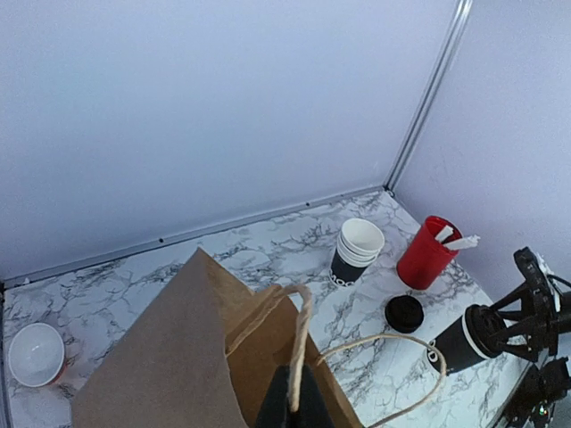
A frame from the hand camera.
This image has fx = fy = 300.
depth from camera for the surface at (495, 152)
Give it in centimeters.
I'd say 67.2 centimeters.
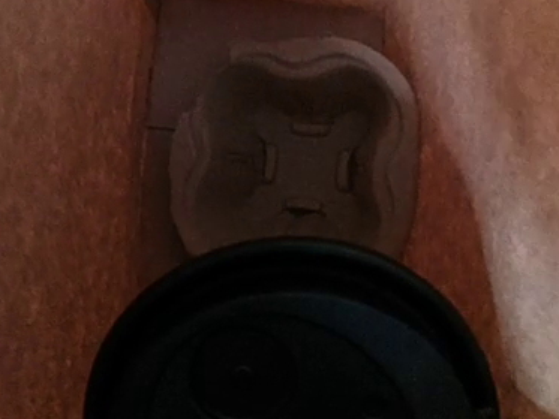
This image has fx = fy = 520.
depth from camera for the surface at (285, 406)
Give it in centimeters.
I'd say 8.7 centimeters.
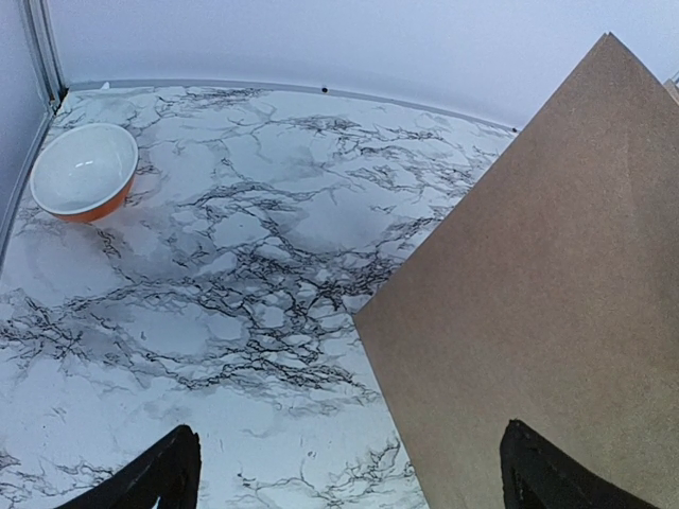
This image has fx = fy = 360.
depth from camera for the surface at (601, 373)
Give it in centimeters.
I'd say 12.1 centimeters.
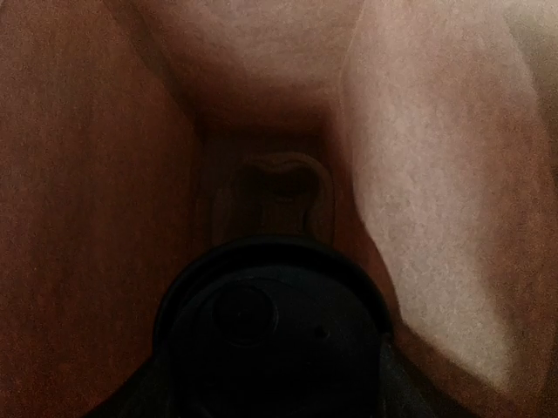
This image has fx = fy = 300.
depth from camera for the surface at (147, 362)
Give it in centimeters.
I'd say 7.6 centimeters.
